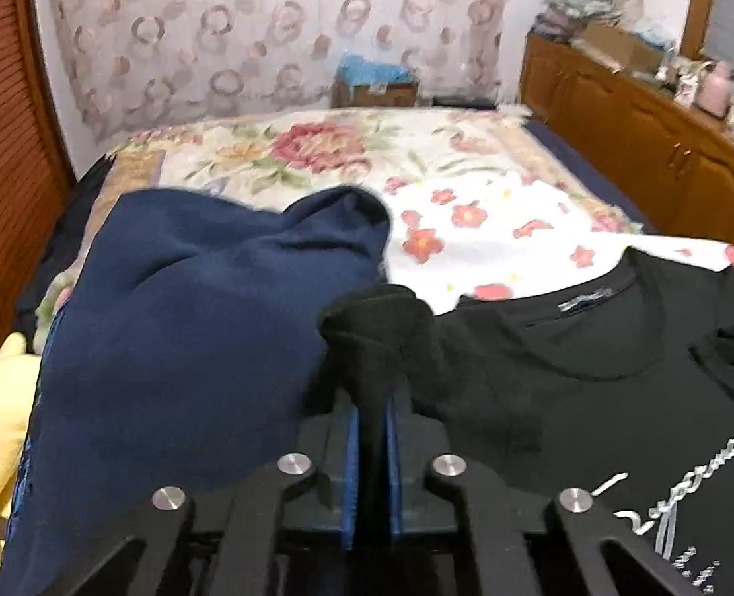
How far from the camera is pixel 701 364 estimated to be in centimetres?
26.4

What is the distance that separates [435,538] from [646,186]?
1.79 metres

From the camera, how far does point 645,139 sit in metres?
1.29

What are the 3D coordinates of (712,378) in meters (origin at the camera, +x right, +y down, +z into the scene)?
(0.297, 0.072, 0.254)

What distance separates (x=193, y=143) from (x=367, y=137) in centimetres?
51.4

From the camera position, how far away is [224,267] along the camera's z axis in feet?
0.63

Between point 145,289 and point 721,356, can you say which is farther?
point 721,356

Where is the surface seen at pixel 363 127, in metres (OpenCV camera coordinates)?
(-0.013, -0.516, 1.164)

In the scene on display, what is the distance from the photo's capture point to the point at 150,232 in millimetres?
213

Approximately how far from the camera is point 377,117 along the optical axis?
1.23 metres

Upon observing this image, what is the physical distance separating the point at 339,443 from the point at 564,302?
0.909ft

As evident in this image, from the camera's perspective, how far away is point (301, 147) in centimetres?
105.0

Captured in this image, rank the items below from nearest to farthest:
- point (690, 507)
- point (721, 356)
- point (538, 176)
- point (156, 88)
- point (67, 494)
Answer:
1. point (67, 494)
2. point (690, 507)
3. point (721, 356)
4. point (538, 176)
5. point (156, 88)

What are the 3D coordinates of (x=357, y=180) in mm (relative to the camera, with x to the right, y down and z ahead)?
(-24, -275, 929)

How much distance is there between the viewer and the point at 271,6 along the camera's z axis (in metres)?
1.48

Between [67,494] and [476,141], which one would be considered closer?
[67,494]

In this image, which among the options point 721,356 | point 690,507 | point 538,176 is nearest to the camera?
point 690,507

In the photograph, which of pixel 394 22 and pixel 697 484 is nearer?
pixel 697 484

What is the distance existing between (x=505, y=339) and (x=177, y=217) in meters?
0.22

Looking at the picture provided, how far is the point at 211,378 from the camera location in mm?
151

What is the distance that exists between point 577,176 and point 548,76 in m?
1.15

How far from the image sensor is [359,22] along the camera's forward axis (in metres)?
1.63

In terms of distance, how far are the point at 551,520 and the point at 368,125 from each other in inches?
49.16
